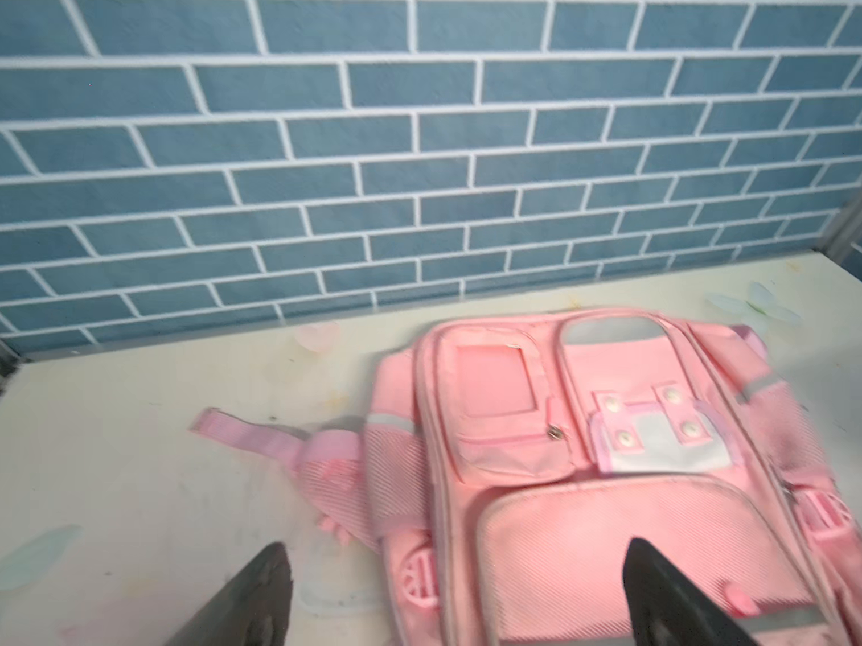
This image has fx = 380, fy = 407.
Input: If every pixel's x were replaced by width minus x, which side would the pink strap at (264,440) land on, right or left?
[A] left
[B] right
Output: [B] right
Input: If the photo were mistakenly rotated 180 degrees and then flipped top-to-bottom, which side of centre would the pink strap at (264,440) be on, left or right?
[A] right
[B] left
Output: [A] right
